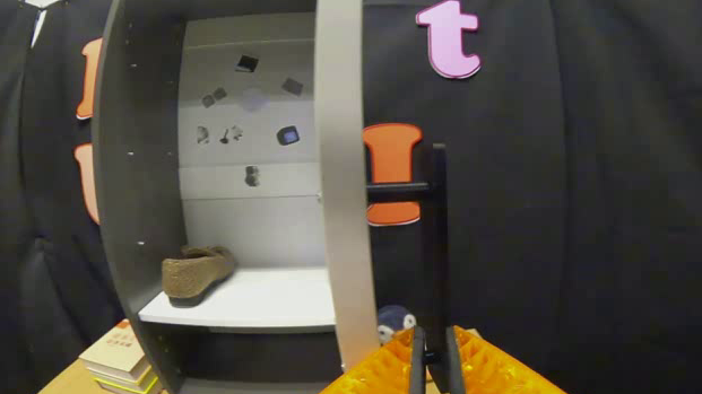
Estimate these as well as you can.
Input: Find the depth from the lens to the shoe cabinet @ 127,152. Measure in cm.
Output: 50.6cm
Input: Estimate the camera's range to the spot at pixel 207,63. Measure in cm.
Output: 70.1cm
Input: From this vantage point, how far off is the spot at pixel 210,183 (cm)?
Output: 72.8cm
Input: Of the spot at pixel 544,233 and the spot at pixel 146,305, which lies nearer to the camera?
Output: the spot at pixel 146,305
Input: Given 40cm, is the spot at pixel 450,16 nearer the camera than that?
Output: nope
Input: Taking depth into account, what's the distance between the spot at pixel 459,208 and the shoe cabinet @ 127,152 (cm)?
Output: 75.8cm
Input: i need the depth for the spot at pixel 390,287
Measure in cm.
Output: 94.3cm
